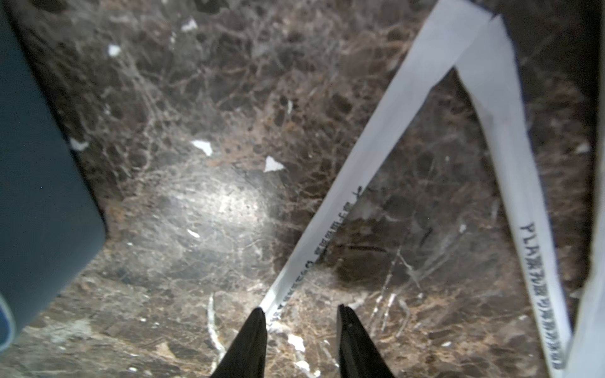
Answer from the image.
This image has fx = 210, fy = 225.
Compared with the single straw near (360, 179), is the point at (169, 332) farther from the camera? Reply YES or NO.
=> YES.
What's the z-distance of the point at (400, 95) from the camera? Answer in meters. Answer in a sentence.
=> The camera sees the point at (400, 95) at a depth of 0.073 metres.
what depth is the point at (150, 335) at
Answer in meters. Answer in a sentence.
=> The camera is separated from the point at (150, 335) by 0.132 metres.
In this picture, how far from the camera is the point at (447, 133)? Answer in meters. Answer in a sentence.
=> In camera coordinates, the point at (447, 133) has a depth of 0.076 metres.
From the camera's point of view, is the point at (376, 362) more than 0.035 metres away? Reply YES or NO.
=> YES.
